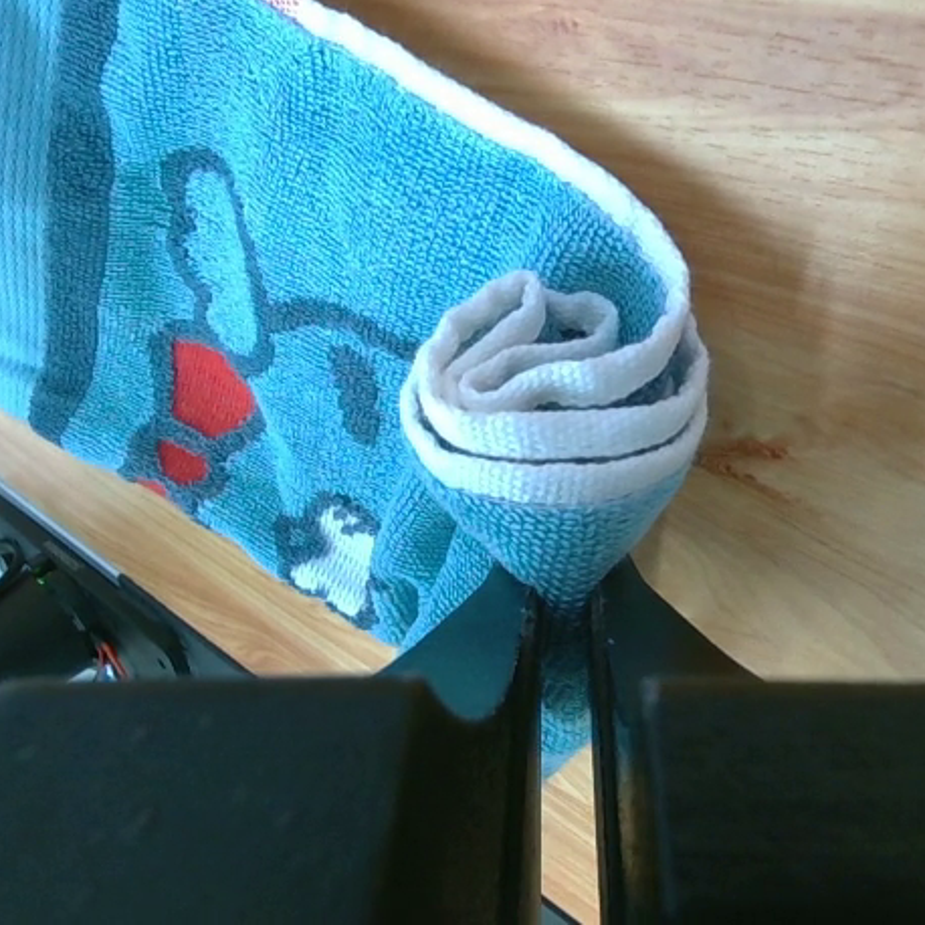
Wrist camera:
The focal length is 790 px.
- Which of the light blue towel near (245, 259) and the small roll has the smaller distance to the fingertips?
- The small roll
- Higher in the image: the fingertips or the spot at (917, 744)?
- The fingertips
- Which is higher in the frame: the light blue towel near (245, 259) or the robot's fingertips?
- The light blue towel near (245, 259)
